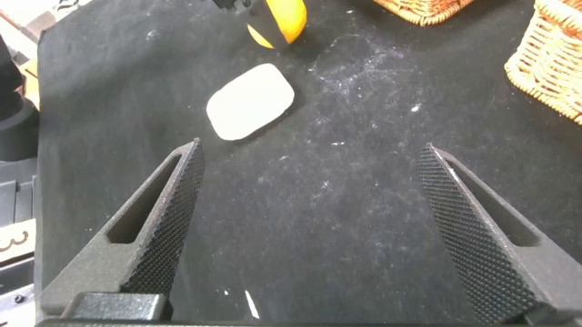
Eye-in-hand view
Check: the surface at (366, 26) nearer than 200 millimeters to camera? no
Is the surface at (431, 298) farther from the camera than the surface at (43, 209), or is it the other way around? the surface at (43, 209)
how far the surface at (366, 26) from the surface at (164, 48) 289 millimeters
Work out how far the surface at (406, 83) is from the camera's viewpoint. 272 millimeters
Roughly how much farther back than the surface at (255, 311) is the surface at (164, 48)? 211 millimeters
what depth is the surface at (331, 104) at 286 millimeters
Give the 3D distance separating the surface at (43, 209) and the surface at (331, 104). 356 millimeters
